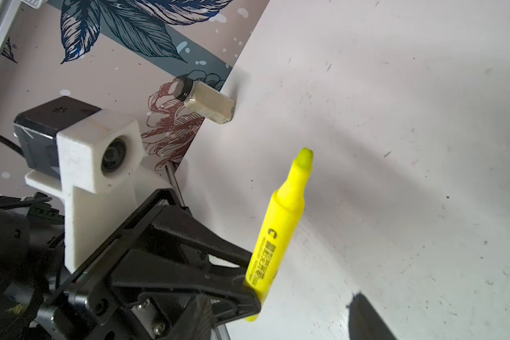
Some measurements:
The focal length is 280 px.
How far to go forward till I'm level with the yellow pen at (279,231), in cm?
Around 3.4 centimeters
